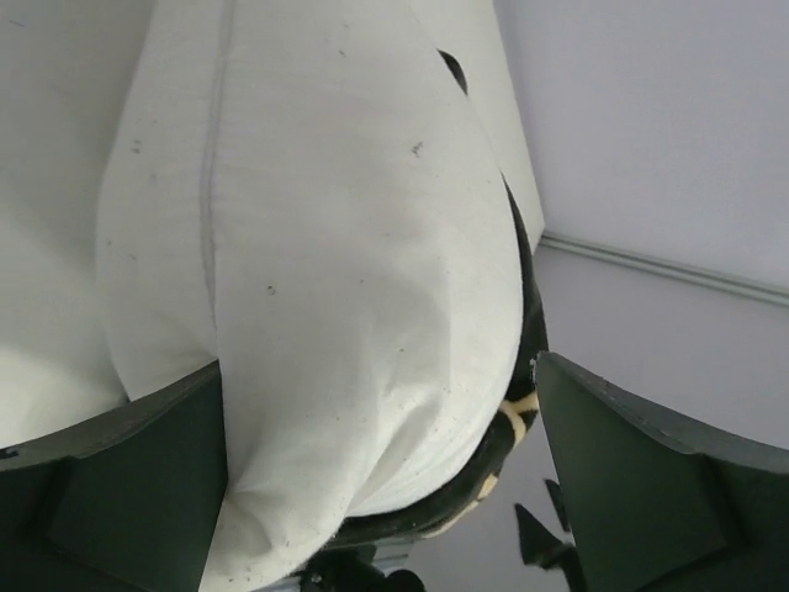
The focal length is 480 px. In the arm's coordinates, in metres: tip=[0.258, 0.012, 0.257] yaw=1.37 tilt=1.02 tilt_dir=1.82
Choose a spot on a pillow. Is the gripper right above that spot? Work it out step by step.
Pillow: at (333, 247)
Going straight down, the gripper lands at: (385, 364)
Gap right in the image ≈ -0.002 m
Gap up in the image ≈ 0.036 m
Image right, in the arm's axes = (cos(yaw), sin(yaw)) = (cos(1.37), sin(1.37)) = (0.199, 0.980)
Image up, in the arm's axes = (-sin(yaw), cos(yaw)) = (-0.980, 0.199)
Move = gap right · image right + gap up · image up = -0.002 · (0.199, 0.980) + 0.036 · (-0.980, 0.199) = (-0.036, 0.005) m
Target = tip + move = (0.258, 0.012) + (-0.036, 0.005) = (0.222, 0.017) m
Distance to move = √((-0.036)² + 0.005²) = 0.036 m
Lined up (within 0.02 m)? 0.036 ≥ 0.02, so no
